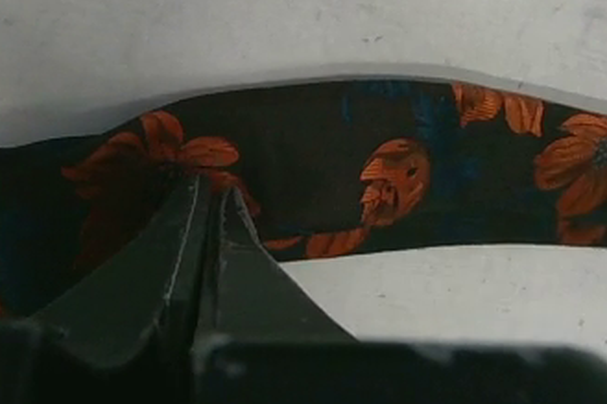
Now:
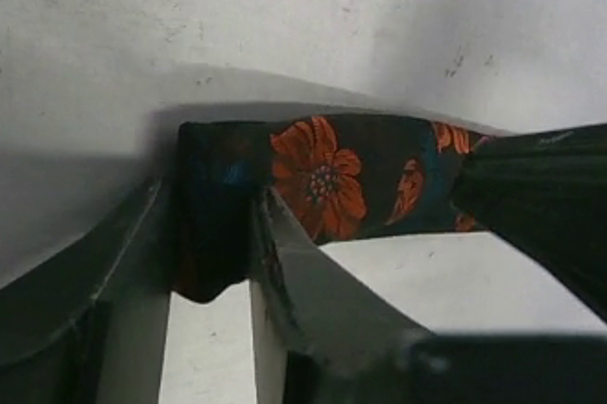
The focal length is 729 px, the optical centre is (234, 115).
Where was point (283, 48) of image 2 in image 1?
[464, 17]
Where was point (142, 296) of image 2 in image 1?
on the gripper
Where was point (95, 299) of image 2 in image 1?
on the gripper
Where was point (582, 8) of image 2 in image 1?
out of view
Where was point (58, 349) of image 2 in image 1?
on the gripper
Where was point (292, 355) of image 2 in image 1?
on the gripper
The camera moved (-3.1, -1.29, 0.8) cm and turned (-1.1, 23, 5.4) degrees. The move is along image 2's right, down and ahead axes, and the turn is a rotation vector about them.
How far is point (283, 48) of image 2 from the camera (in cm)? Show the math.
Match in image 1: (464, 17)
Lens distortion: small
With the camera's turn undone = (464, 17) rotated by (1.1, -23, -5.4) degrees = (154, 0)
Parallax in x = 154 - 283 = -129 px
Pixels from centre = 154 - 234 = -80 px
Depth = (focal length × move right - pixels from centre × move ahead) / parallax = (729 × (-3.1) - (-80) × 0.8) / (-129) = (-2259.9 - (-64)) / (-129) = -2195.9 / (-129) = 17.0 cm
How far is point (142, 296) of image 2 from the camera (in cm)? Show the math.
Match in image 1: it moves with the camera, so can't triangulate
Depth by eye ≈ 11.9 cm
